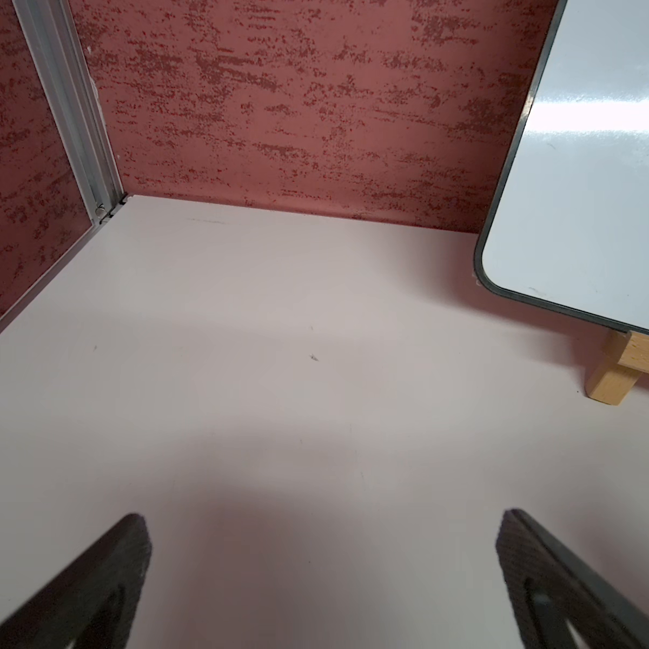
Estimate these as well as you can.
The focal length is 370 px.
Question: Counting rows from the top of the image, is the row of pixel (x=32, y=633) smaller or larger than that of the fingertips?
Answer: larger

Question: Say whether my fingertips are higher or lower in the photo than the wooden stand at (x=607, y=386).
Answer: lower

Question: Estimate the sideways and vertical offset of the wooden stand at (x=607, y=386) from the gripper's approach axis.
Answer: 196 mm right, 63 mm down

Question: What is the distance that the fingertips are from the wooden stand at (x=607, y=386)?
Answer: 251 mm

